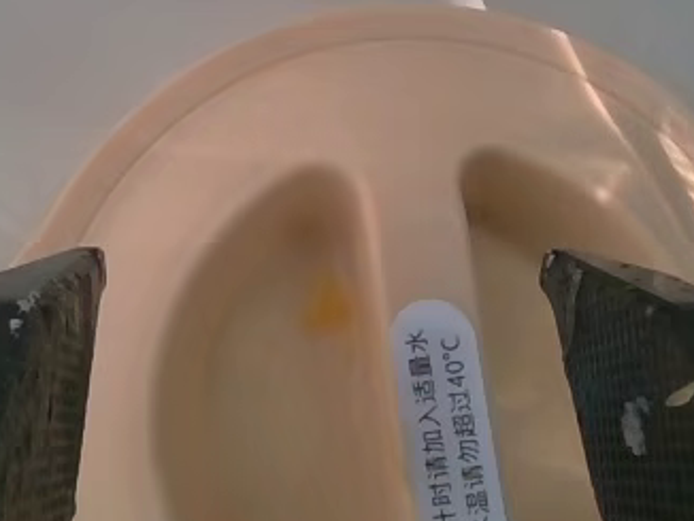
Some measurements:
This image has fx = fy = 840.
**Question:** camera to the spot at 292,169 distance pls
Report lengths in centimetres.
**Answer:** 12.3

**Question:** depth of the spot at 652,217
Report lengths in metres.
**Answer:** 0.136

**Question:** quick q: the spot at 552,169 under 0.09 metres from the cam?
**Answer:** no

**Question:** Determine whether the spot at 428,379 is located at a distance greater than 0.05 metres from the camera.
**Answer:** yes

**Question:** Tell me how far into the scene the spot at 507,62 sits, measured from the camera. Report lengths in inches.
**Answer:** 5.4

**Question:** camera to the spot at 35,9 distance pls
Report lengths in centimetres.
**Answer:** 14.6

